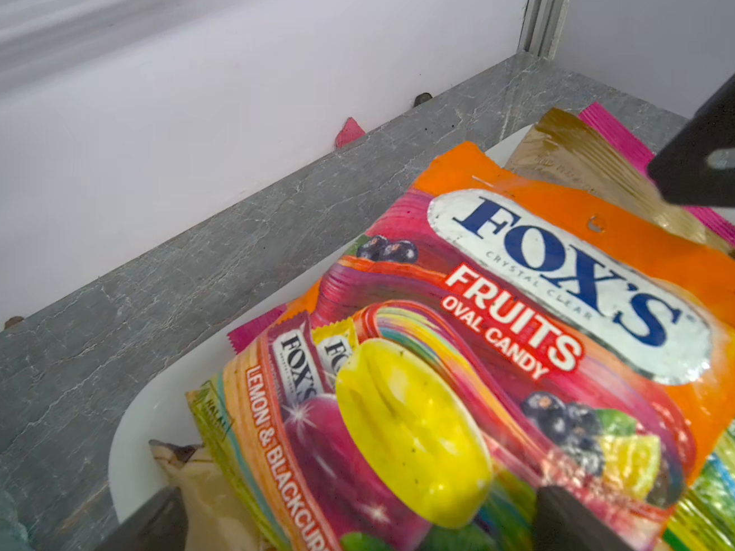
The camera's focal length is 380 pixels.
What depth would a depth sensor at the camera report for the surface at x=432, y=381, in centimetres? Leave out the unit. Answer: 10.9
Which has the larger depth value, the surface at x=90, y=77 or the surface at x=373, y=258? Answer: surface at x=90, y=77
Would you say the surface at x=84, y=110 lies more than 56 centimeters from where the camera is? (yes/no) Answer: no
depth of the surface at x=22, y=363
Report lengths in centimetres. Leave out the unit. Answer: 31.1
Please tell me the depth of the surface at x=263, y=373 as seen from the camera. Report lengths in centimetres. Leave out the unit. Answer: 12.3
